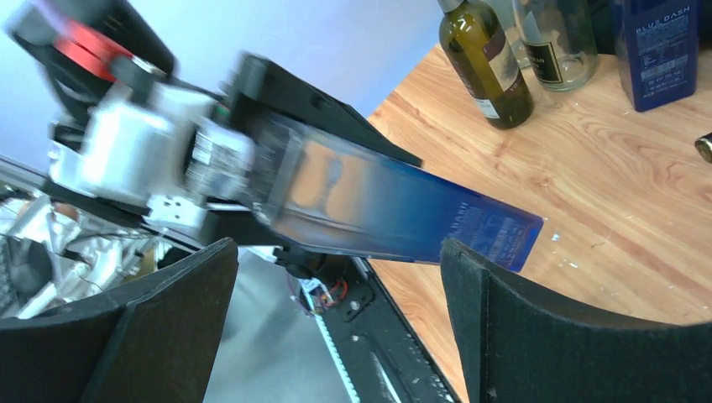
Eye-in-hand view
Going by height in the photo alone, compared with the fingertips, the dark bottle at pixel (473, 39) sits higher.
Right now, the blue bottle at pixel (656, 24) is 0.422 metres from the gripper tips.
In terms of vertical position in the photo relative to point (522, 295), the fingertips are further up.
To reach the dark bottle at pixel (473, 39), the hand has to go right.
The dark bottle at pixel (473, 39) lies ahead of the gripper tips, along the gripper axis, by 0.356 metres.
